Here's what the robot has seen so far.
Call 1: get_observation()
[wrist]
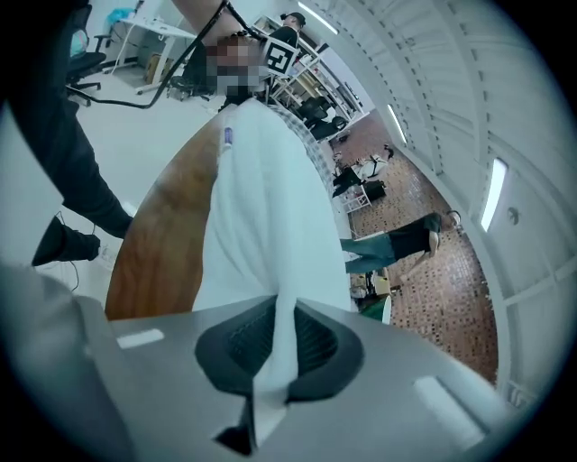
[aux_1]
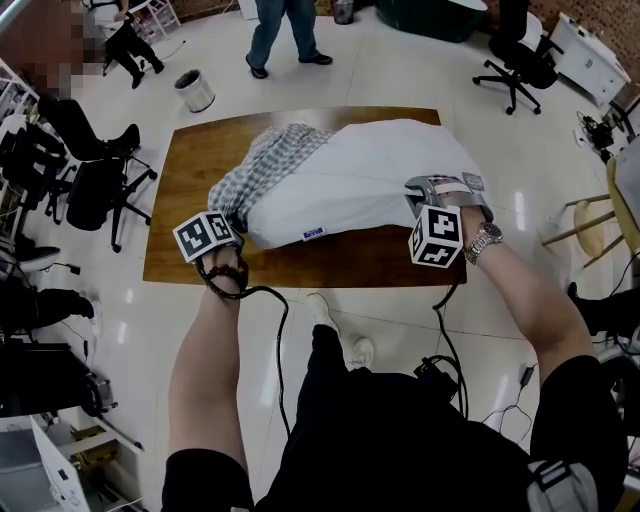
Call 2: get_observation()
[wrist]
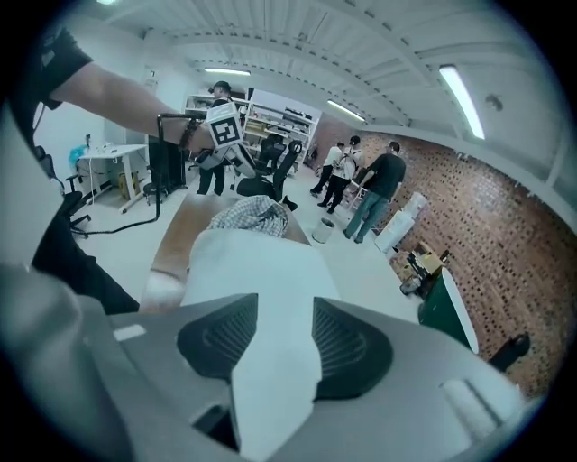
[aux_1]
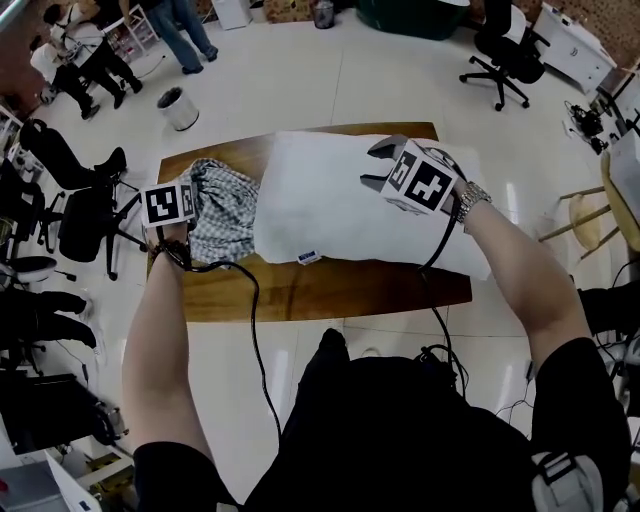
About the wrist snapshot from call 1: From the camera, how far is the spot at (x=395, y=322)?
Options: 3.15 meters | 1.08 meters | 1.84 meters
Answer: 1.84 meters
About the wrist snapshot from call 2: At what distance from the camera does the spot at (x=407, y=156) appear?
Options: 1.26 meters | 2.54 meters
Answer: 2.54 meters
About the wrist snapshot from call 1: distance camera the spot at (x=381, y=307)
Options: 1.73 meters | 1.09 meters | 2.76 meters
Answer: 1.73 meters
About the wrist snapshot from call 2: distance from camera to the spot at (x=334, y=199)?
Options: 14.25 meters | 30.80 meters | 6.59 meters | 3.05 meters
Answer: 3.05 meters
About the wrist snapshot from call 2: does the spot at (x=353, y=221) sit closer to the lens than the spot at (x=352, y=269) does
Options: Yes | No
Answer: No
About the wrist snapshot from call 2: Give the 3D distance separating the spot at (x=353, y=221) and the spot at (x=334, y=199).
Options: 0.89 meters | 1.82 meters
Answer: 0.89 meters
